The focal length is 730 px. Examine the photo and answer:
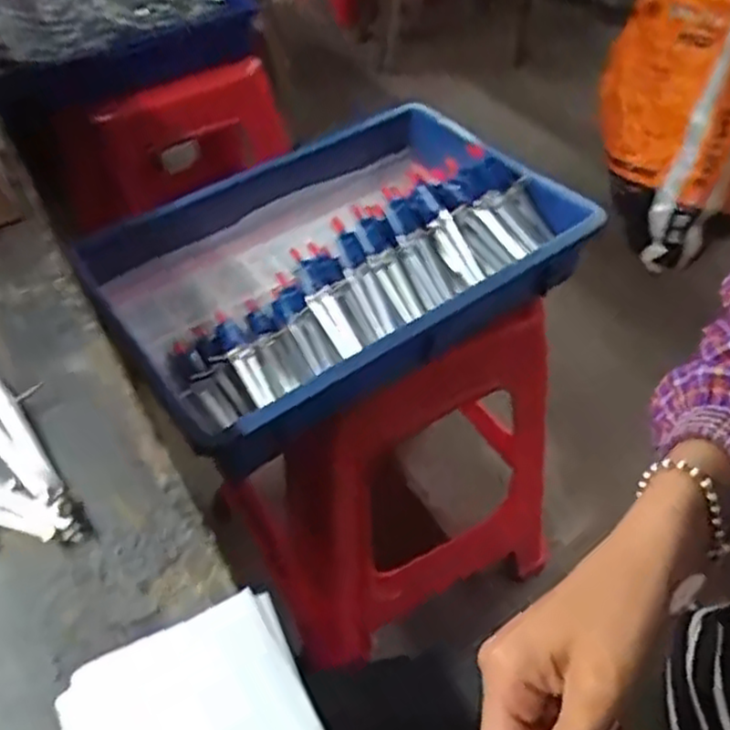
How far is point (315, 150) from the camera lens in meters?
0.767

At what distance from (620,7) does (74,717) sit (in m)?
2.296

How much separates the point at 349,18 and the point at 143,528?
2.546 metres

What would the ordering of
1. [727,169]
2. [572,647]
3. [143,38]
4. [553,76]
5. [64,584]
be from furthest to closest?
[553,76]
[727,169]
[143,38]
[64,584]
[572,647]

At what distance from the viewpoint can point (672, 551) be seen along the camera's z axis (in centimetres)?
30.6

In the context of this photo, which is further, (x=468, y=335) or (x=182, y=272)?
(x=182, y=272)

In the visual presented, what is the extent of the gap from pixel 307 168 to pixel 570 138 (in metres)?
1.576

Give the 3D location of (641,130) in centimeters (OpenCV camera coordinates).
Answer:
(50.6, -42.9, 133.2)

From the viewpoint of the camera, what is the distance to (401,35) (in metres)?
1.772

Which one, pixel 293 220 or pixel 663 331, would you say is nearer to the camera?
pixel 293 220

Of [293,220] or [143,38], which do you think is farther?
[143,38]

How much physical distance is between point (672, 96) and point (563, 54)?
0.790 meters

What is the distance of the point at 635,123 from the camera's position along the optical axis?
1331 mm

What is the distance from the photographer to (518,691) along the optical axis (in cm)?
29.0

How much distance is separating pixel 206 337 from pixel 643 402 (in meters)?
1.053

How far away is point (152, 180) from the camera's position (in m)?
1.111

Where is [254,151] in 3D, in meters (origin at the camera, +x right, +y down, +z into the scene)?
(-0.194, -0.373, 1.269)

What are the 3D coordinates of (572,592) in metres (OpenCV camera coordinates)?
(0.087, 0.096, 0.306)

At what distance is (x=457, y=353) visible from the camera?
2.145ft

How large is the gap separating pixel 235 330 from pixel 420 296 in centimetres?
17.3

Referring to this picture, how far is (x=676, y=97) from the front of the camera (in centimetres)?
131.9

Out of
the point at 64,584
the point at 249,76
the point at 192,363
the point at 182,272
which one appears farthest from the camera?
the point at 249,76

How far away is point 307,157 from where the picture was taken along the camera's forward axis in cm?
76.4
